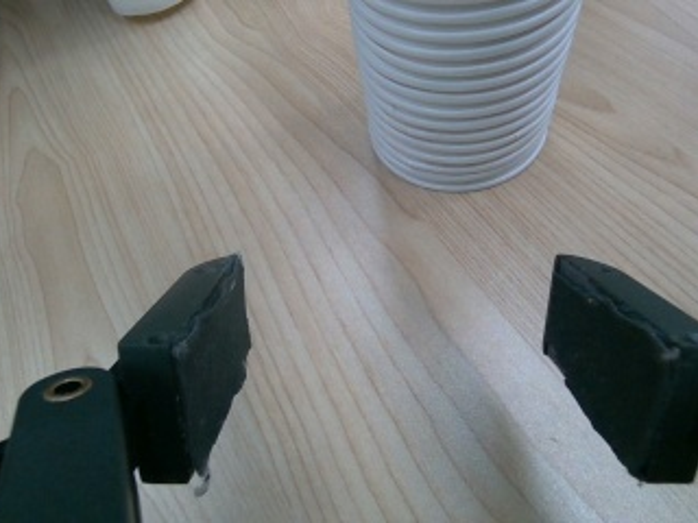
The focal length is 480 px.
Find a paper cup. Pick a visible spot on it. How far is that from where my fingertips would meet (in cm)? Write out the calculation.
Where the fingertips would meet: pixel (395, 297), depth: about 11.2 cm
Paper cup: pixel (461, 59), depth: about 13.4 cm
Forward = object depth - fingertip depth = 13.4 - 11.2 = 2.2 cm
Right of the fingertips: about 2.0 cm
Down from the fingertips: about -6.6 cm
Straight-line distance = sqrt(forward^2 + right^2 + down^2) = sqrt(2.2^2 + 2.0^2 + (-6.6)^2) = 7.2 cm
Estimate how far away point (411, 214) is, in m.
0.178
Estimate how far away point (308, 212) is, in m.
0.186
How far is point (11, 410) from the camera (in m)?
0.160
